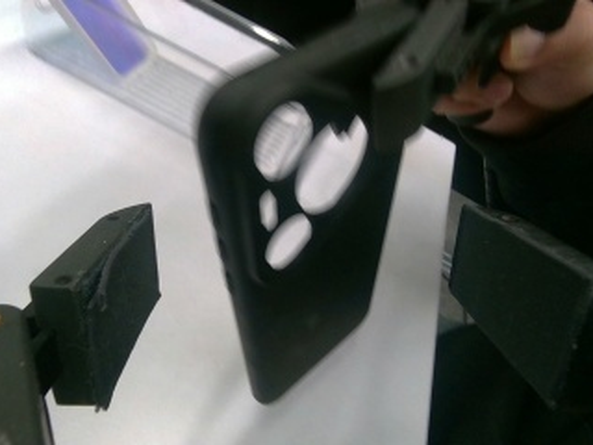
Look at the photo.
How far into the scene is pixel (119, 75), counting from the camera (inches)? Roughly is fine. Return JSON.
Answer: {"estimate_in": 14}
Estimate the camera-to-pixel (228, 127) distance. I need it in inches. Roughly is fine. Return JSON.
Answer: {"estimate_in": 3}
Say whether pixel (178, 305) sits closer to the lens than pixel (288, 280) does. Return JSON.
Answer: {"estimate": false}
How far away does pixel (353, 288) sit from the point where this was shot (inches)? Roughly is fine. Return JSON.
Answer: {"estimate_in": 8}
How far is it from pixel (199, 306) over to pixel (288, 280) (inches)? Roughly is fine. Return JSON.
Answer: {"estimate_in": 5}
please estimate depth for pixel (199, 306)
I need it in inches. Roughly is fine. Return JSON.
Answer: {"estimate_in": 10}
